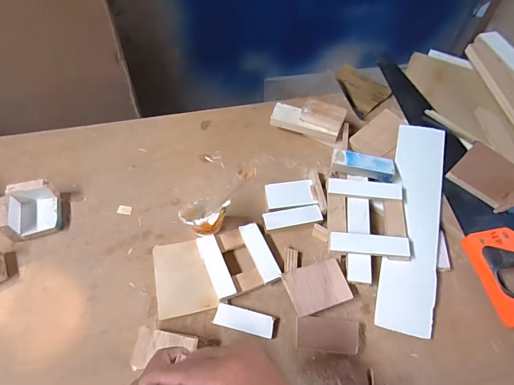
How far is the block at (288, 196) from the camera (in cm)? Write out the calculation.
Edge pixels: (265, 199), (313, 193)
Actual size ≈ 7.5 cm
Size in the image = √((313 − 265)² + (199 − 193)²) = 48 px
Focal length ≈ 350 px
Distance from the camera = focal length × actual size / size in the image = 350 × 7.5 / 48 = 54.7 cm
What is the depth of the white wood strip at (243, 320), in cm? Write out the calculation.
Edge pixels: (215, 312), (274, 328)
Actual size ≈ 7.8 cm
Size in the image = √((274 − 215)² + (328 − 312)²) = 61 px
Distance from the camera = focal length × actual size / size in the image = 350 × 7.8 / 61 = 44.8 cm
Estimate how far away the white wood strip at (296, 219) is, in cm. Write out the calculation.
Edge pixels: (263, 222), (321, 212)
Actual size ≈ 8.8 cm
Size in the image = √((321 − 263)² + (222 − 212)²) = 59 px
Distance from the camera = focal length × actual size / size in the image = 350 × 8.8 / 59 = 52.2 cm
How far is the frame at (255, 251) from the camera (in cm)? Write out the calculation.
Edge pixels: (207, 272), (269, 247)
Actual size ≈ 9.3 cm
Size in the image = √((269 − 207)² + (272 − 247)²) = 67 px
Distance from the camera = focal length × actual size / size in the image = 350 × 9.3 / 67 = 48.6 cm
